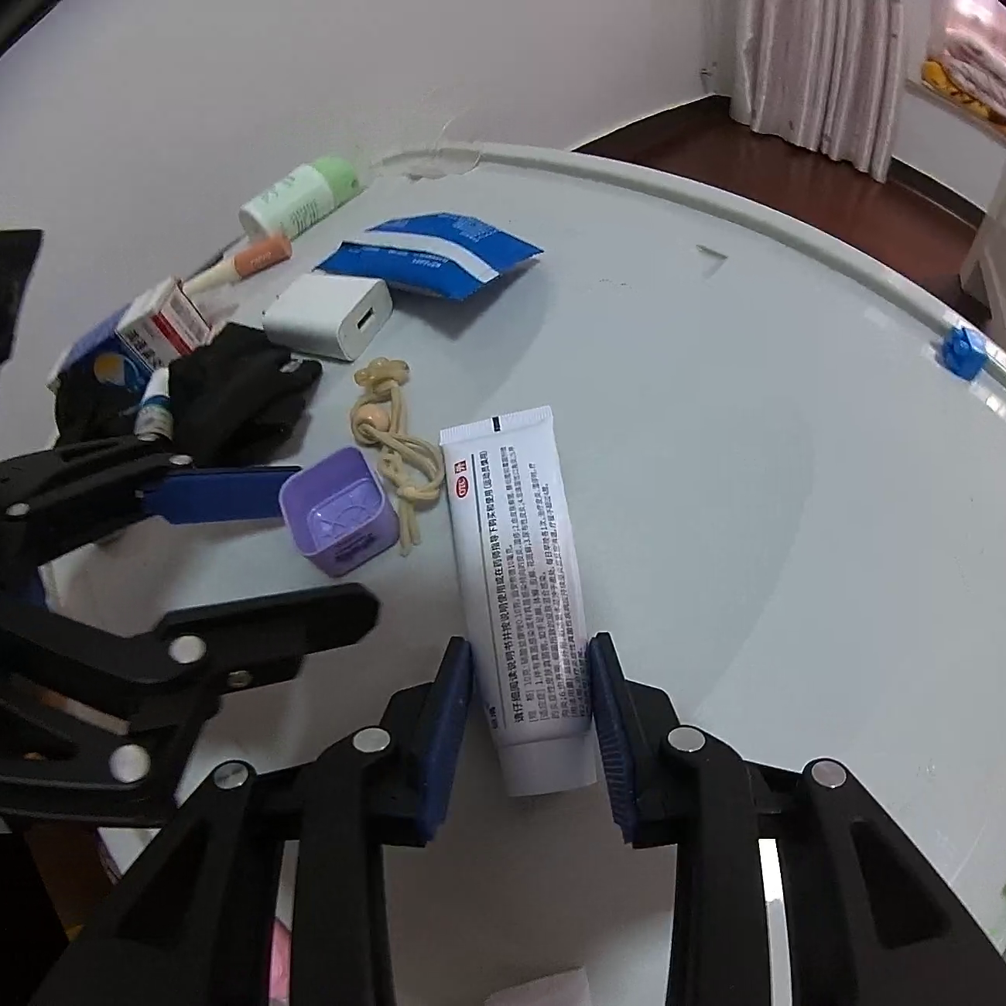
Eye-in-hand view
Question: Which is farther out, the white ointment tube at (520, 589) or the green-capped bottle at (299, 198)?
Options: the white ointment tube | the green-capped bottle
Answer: the green-capped bottle

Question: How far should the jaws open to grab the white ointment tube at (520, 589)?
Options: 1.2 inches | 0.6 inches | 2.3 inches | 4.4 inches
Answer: 1.2 inches

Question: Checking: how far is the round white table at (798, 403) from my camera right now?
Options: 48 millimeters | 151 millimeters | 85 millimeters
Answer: 151 millimeters

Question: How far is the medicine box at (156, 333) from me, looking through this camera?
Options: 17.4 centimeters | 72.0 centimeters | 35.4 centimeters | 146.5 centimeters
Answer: 17.4 centimeters

